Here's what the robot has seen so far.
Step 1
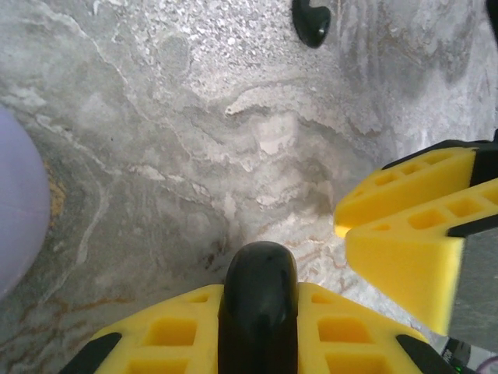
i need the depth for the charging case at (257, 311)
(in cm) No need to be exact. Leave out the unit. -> 7
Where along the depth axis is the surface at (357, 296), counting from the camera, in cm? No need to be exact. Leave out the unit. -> 19
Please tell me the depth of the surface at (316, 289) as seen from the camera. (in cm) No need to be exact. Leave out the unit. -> 8
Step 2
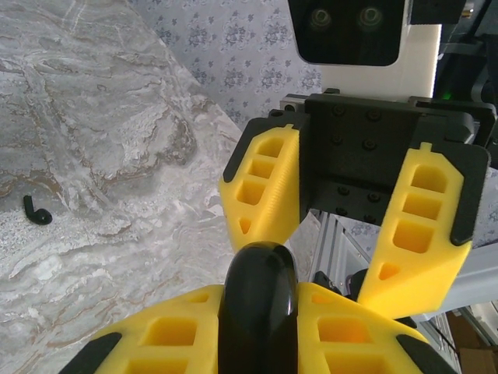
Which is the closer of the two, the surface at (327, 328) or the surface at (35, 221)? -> surface at (327, 328)
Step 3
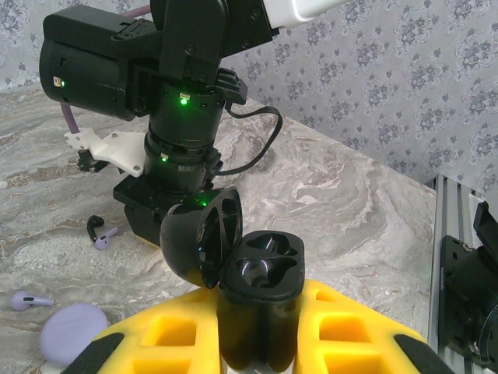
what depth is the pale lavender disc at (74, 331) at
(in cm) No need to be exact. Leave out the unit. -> 25
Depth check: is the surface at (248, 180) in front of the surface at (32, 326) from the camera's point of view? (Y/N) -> N
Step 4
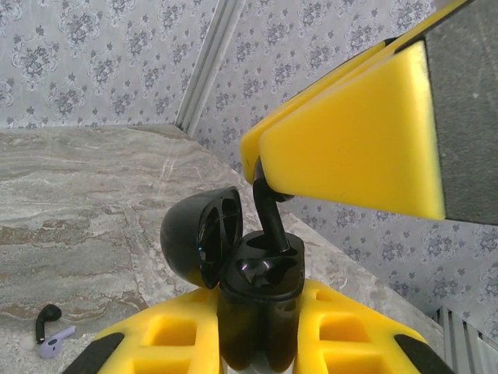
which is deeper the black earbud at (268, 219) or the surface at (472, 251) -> surface at (472, 251)
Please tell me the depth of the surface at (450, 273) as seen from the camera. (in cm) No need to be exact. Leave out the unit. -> 58
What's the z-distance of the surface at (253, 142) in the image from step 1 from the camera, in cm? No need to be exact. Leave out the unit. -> 12
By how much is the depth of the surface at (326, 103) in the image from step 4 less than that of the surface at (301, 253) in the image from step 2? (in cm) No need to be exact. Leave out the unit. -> 50
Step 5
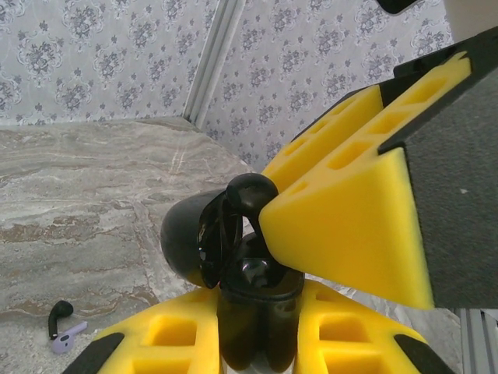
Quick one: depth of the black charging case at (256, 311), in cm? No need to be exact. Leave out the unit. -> 7
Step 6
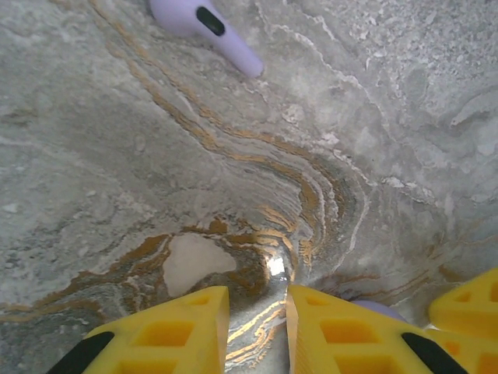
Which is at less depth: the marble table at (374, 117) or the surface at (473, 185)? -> marble table at (374, 117)
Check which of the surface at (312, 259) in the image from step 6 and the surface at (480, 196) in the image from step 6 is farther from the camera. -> surface at (480, 196) in the image from step 6
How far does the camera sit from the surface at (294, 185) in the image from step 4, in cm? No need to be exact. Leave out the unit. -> 7
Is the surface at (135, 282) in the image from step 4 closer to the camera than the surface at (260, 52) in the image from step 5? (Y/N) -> Y
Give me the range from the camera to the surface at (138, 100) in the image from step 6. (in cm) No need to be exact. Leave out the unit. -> 8
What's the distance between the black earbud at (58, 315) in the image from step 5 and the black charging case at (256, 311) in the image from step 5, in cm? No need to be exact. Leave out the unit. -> 27
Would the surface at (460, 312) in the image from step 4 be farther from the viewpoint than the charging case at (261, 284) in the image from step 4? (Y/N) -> Y
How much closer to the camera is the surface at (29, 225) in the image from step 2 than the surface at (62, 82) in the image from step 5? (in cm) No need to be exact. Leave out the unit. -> 25
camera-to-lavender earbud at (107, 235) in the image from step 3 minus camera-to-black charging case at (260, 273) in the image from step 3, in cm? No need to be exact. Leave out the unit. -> 25
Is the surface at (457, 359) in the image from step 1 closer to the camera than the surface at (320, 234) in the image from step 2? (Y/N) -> Y
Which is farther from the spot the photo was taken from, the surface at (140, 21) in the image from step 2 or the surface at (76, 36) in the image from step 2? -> surface at (140, 21) in the image from step 2
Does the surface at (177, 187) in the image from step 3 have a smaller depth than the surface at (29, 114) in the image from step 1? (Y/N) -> N
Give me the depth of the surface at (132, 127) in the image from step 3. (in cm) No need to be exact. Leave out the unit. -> 50
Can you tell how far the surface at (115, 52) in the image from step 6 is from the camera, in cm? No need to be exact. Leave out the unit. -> 8
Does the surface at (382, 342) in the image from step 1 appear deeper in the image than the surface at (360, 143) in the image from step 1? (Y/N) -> N
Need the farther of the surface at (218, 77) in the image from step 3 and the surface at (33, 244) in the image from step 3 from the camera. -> surface at (33, 244) in the image from step 3
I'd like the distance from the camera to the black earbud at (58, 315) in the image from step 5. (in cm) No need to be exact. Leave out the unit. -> 27
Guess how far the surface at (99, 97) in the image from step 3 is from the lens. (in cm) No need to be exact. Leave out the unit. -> 21
